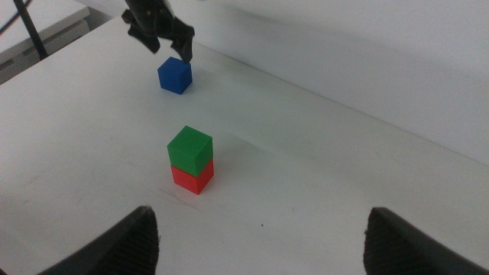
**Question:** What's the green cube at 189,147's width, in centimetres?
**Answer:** 6.9 centimeters

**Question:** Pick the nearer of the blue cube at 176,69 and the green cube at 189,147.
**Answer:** the green cube

